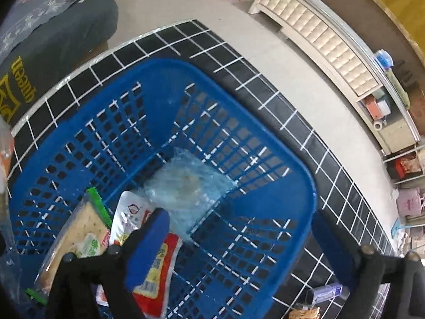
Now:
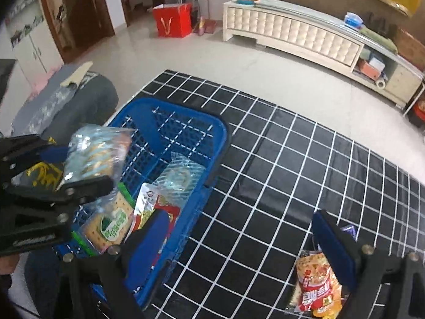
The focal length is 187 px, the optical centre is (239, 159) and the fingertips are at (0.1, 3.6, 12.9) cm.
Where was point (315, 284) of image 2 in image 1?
out of view
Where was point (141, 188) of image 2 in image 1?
[121, 197]
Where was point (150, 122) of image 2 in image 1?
[168, 100]
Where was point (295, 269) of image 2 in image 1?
out of view
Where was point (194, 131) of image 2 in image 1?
[213, 124]
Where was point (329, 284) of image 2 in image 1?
out of view
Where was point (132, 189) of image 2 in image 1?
[107, 192]
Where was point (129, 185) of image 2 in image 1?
[103, 188]
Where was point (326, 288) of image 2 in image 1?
out of view
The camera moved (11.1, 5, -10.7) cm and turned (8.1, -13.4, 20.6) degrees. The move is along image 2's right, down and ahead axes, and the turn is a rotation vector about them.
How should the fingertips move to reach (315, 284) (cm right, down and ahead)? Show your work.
In image 1: out of view, so can't triangulate
Depth ≈ 21.1 cm
Right of the camera ≈ 11.1 cm
Down from the camera ≈ 18.4 cm
Offset = (right, down, depth) − fingertips = (11.1, 18.4, 21.1) − (0.1, 3.6, 12.9) = (11.0, 14.8, 8.2) cm
Between the fingers? no
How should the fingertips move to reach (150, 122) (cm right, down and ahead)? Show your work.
In image 1: (168, 100)
Lens distortion: too large to triangulate
Depth ≈ 27.8 cm
Right of the camera ≈ -14.7 cm
Down from the camera ≈ -6.0 cm
Offset = (right, down, depth) − fingertips = (-14.7, -6.0, 27.8) − (0.1, 3.6, 12.9) = (-14.8, -9.6, 14.9) cm
Between the fingers? no
